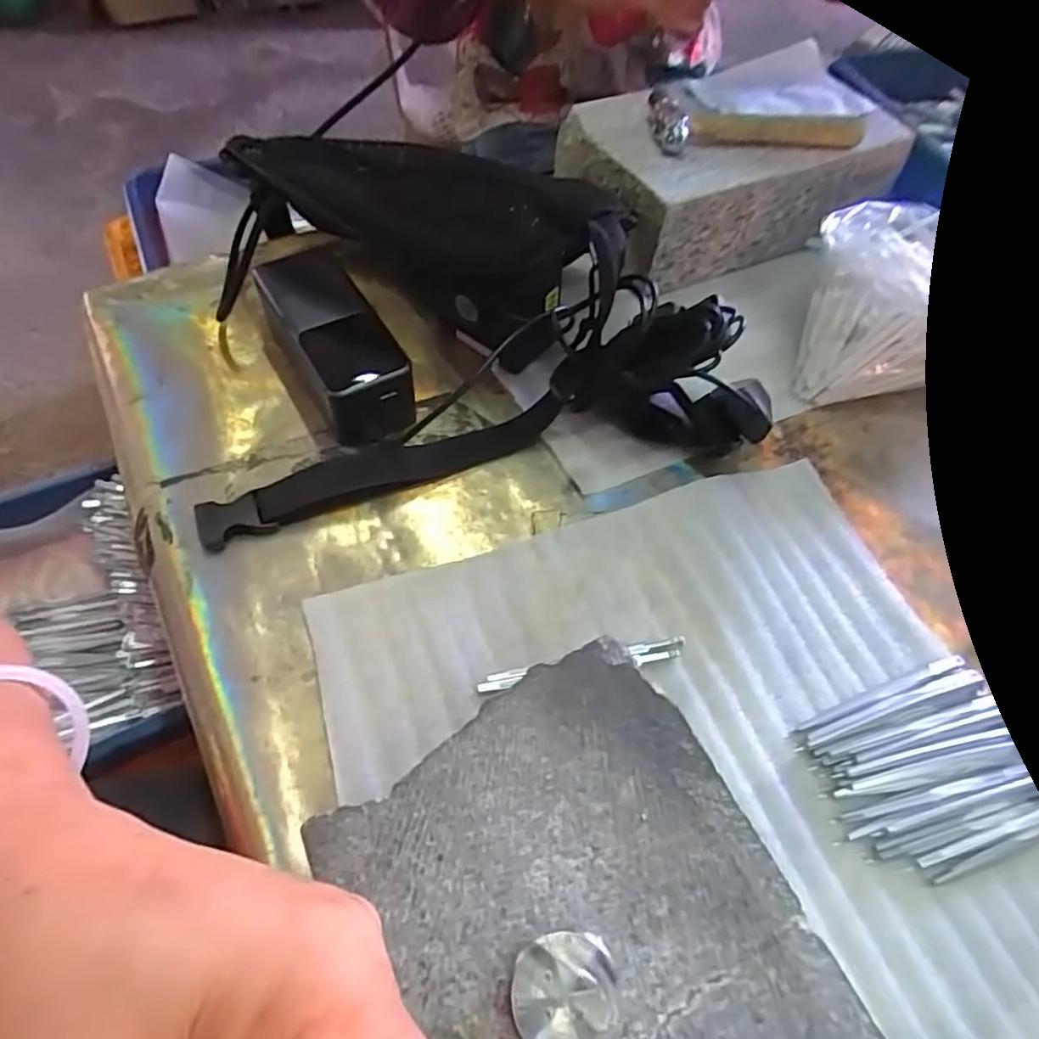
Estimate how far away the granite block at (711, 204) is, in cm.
51.6
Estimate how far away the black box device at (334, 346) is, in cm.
40.7
